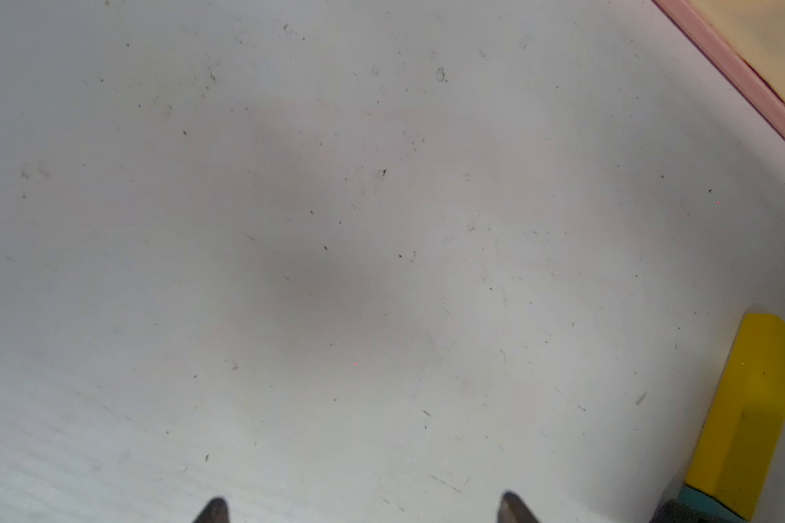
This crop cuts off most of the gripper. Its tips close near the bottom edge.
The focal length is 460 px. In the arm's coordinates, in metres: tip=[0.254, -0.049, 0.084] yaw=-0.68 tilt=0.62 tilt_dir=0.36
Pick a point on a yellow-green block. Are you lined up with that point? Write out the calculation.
Yellow-green block: pixel (761, 371)
Spot straight below the gripper: (291, 418)
Error right in the picture ~ 0.225 m
Error up in the picture ~ 0.003 m
Picture right, in the arm's axes = (cos(yaw), sin(yaw)) = (cos(-0.68), sin(-0.68)) = (0.778, -0.629)
Picture up, in the arm's axes = (-sin(yaw), cos(yaw)) = (0.629, 0.778)
Move = error right * picture right + error up * picture up = 0.225 * (0.778, -0.629) + 0.003 * (0.629, 0.778) = (0.177, -0.139) m
Goal = tip + move = (0.254, -0.049) + (0.177, -0.139) = (0.431, -0.188) m
Length of the move = sqrt(0.177**2 + (-0.139)**2) = 0.225 m
Lined up (within 0.02 m)? 0.225 >= 0.02, so no
